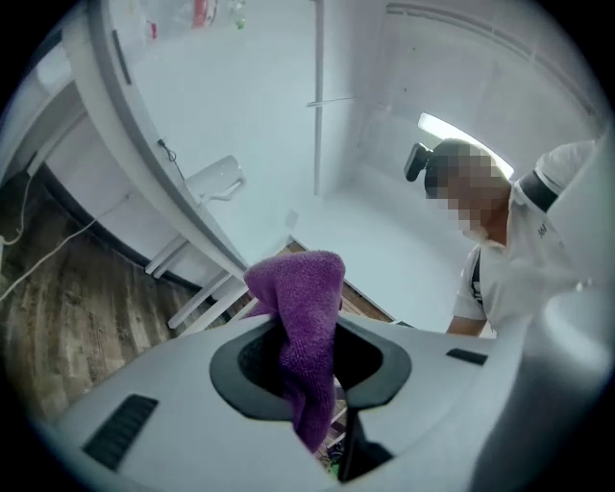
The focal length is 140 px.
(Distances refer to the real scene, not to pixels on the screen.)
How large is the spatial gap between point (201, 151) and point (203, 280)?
4.418 feet

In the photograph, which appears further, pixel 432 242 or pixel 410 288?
pixel 432 242

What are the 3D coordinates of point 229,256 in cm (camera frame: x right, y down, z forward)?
(-29.6, 5.9, 50.7)

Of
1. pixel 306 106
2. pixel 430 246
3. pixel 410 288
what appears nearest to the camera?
pixel 306 106

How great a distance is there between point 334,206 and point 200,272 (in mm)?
2113

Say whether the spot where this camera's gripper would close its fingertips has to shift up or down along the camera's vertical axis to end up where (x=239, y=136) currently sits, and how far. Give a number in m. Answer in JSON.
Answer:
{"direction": "up", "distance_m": 0.832}

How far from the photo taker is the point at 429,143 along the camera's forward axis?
142.2cm

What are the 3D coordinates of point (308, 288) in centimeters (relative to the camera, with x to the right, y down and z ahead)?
(0.1, 2.9, 8.5)

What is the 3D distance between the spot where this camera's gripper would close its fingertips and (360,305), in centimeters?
180.7

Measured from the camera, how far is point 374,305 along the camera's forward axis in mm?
1563

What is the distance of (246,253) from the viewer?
175.5 centimetres

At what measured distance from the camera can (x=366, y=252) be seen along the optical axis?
1880 mm

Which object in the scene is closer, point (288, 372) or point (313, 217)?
point (288, 372)

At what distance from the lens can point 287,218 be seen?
6.650 ft

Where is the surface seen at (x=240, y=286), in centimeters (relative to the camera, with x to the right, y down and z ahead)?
(-37.9, 26.3, 75.8)

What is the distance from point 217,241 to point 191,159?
78.3 cm

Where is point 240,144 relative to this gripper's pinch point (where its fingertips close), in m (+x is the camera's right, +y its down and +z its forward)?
(-0.525, -0.793, 0.833)

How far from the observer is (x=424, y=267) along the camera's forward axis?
1.697 m

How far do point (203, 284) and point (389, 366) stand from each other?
6.476 feet

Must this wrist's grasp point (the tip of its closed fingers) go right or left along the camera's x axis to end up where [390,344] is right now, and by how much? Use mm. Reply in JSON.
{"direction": "right", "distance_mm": 32}

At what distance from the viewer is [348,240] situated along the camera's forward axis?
1.993 m

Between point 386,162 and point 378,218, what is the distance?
946 millimetres

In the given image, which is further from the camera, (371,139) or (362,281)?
(371,139)

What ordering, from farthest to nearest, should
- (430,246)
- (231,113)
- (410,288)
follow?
(430,246) > (410,288) > (231,113)

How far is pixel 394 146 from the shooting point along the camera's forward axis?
1.799 meters

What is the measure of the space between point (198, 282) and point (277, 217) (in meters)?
1.230

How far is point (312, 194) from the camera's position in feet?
6.997
